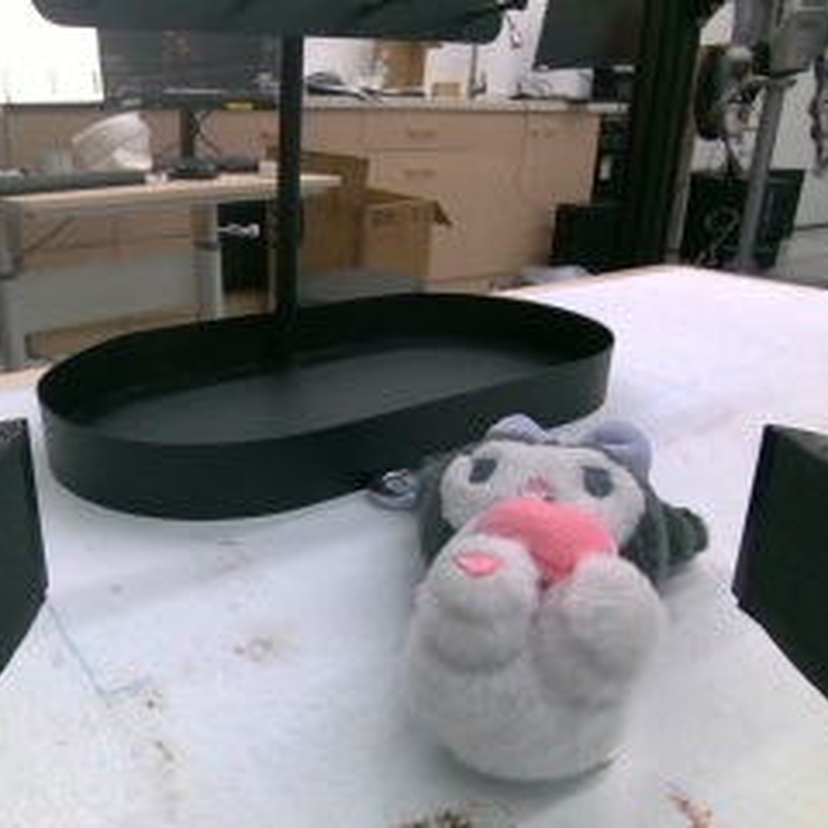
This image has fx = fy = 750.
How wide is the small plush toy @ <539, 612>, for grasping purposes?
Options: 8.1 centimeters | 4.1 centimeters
4.1 centimeters
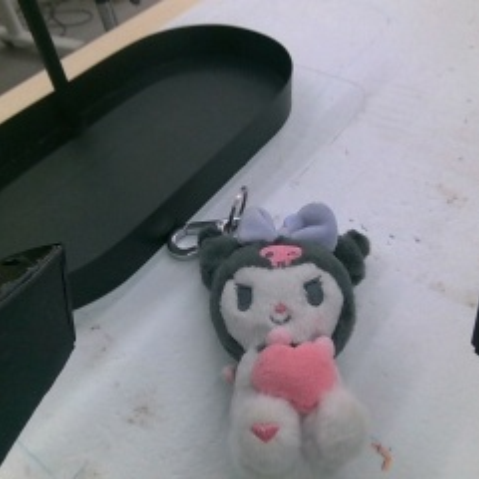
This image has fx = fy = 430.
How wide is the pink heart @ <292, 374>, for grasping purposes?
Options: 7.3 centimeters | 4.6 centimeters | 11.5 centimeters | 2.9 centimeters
2.9 centimeters
